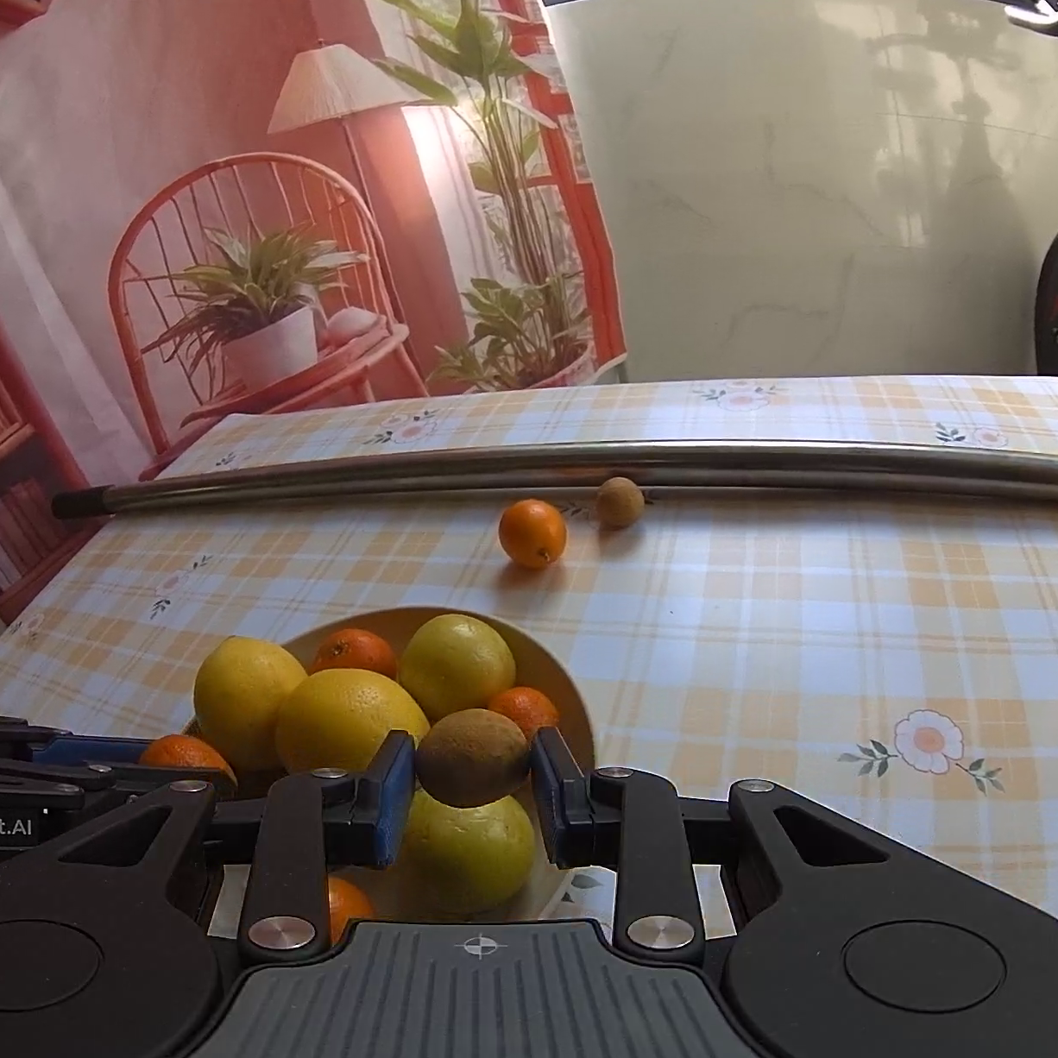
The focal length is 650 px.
Question: Approaching the lemon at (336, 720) to sweep it over to the small round brown fruit at (620, 498): come at it from the right or left, in camera terms?
Answer: left

Question: Suppose the lemon stays put and the small round brown fruit at (620, 498) is blown away from it. Would the small round brown fruit at (620, 498) drift to the right in the photo?
Answer: yes

Question: After a quarter turn clockwise of the image, which of the lemon or the small round brown fruit at (620, 498) lies closer to the left edge?
Answer: the lemon

Question: If the lemon is ranked as more distant from the camera than the tangerine at (533, 537), is that ranking correct or wrong?
Answer: wrong

Question: In OpenGL-style texture coordinates with v = 0 at the bottom of the image, which has the smaller v, the lemon or the small round brown fruit at (620, 498)?
Answer: the lemon

